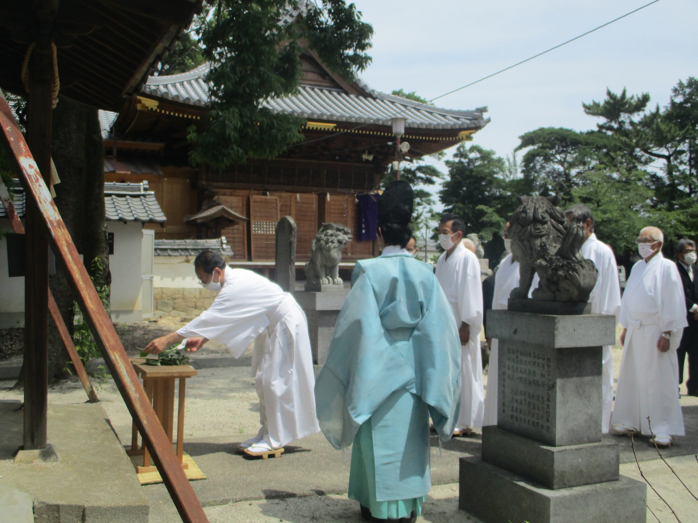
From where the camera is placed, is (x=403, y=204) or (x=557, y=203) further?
(x=557, y=203)

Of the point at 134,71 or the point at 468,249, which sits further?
the point at 468,249

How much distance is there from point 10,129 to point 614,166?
25.8m

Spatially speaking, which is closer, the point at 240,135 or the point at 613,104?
the point at 240,135

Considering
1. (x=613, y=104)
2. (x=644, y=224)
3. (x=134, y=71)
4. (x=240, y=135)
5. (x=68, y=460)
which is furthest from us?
(x=613, y=104)

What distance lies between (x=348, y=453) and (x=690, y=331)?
15.6ft

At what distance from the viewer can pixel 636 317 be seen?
5.20m

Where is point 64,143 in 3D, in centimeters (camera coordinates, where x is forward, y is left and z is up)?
(655, 314, 131)

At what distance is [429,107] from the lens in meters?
18.0

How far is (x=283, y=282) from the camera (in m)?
9.05

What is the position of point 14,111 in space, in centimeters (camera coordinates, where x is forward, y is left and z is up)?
(783, 442, 199)

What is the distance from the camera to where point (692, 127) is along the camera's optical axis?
25.8 meters

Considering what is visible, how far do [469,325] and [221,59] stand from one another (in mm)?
4956

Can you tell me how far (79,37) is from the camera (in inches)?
141

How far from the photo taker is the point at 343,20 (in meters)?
8.29

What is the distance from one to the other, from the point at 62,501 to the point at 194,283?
11.0 m

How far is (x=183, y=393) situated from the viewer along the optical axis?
405cm

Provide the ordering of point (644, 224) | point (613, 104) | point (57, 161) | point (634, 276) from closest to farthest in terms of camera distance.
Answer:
point (634, 276) → point (57, 161) → point (644, 224) → point (613, 104)

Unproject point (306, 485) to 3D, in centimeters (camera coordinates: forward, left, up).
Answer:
(394, 28, -149)

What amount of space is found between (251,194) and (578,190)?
12.8m

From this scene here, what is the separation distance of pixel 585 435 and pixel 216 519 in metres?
2.10

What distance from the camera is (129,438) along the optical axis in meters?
4.93

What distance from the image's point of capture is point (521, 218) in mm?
3641
